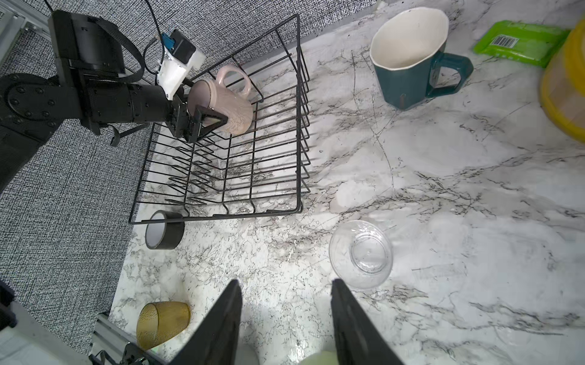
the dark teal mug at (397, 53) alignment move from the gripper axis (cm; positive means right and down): 15.8, -10.5
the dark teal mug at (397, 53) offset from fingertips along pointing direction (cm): 27.4
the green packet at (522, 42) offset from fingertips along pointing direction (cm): 26.0
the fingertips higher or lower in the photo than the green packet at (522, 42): lower
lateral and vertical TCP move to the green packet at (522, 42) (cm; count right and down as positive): 31.6, -11.6
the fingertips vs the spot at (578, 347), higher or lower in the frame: higher
